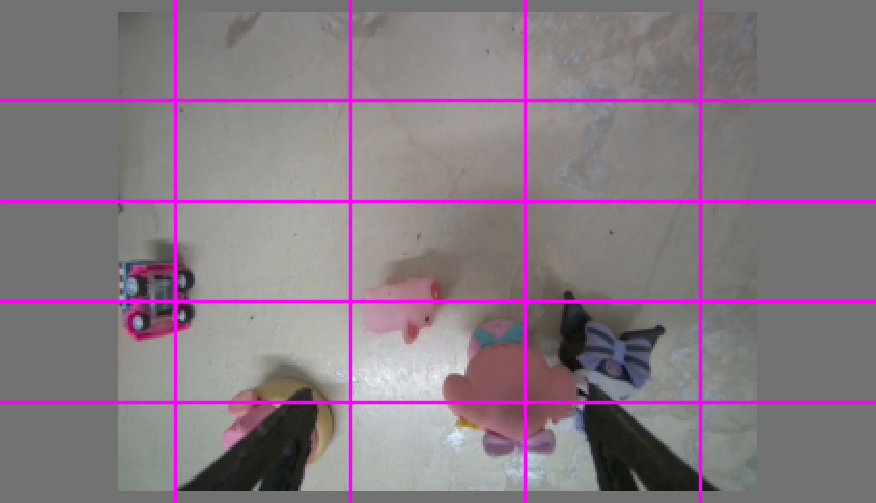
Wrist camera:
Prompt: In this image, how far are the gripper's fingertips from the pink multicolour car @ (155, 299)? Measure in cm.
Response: Roughly 21.9 cm.

